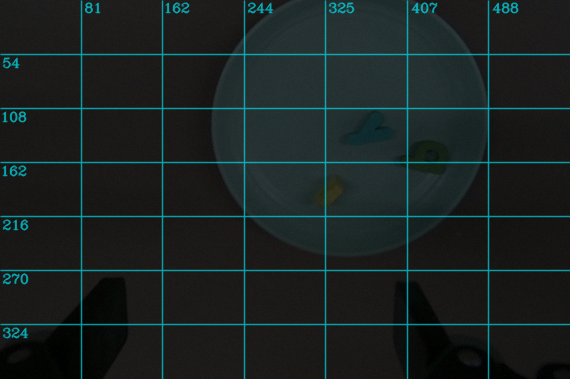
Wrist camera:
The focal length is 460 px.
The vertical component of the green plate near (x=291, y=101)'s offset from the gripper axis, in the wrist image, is 5.6 centimetres up.
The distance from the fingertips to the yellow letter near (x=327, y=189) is 18.9 centimetres.
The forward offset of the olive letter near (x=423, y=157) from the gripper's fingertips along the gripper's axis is 18.4 centimetres.
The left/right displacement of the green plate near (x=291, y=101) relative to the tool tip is 1.1 centimetres to the right.
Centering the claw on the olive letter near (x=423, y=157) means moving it 11.1 centimetres to the right and 1.4 centimetres up.
